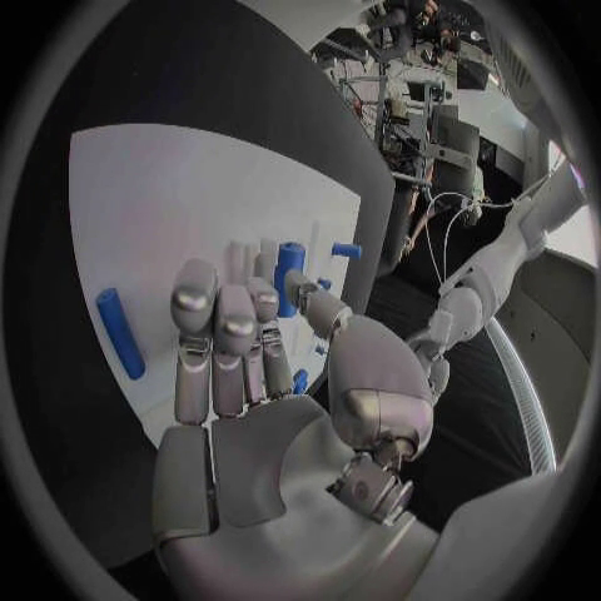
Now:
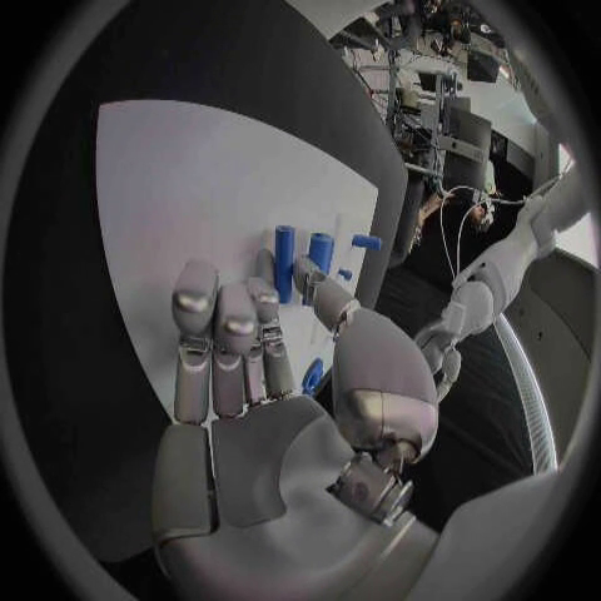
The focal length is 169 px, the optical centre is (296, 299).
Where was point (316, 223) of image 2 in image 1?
[292, 234]
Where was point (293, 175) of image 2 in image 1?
[265, 189]
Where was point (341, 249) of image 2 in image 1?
[318, 259]
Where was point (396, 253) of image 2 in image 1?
[385, 261]
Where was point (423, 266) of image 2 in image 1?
[413, 273]
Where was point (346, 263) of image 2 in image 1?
[325, 273]
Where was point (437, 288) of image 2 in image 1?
[428, 295]
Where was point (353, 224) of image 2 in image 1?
[335, 234]
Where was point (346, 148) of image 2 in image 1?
[324, 159]
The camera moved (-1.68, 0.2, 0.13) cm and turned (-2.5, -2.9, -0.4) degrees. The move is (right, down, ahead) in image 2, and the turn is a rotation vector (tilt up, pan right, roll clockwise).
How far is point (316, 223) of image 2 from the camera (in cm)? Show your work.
Match in image 1: (292, 234)
Lens distortion: too large to triangulate
Depth by eye ≈ 17.2 cm
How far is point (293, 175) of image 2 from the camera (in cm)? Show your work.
Match in image 1: (265, 189)
Lens distortion: too large to triangulate
Depth by eye ≈ 12.7 cm
